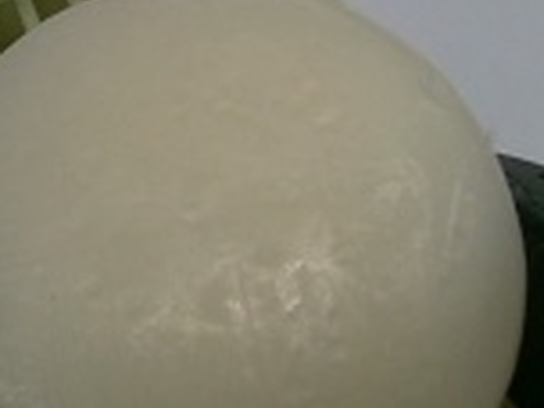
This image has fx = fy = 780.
Input: How much further away from here is the surface at <517, 8> than the surface at <112, 402>?
Output: 104 mm
Input: Can you measure the surface at <112, 402> to the surface at <484, 320>?
Output: 35 mm
Input: What distance separates the surface at <484, 320> from the camera?
Output: 76 mm
Input: Which lies at the greater depth: the surface at <363, 241> or the surface at <488, 48>?
Output: the surface at <488, 48>
Input: does the surface at <463, 144> exceed 47 mm in distance from the camera
Output: yes
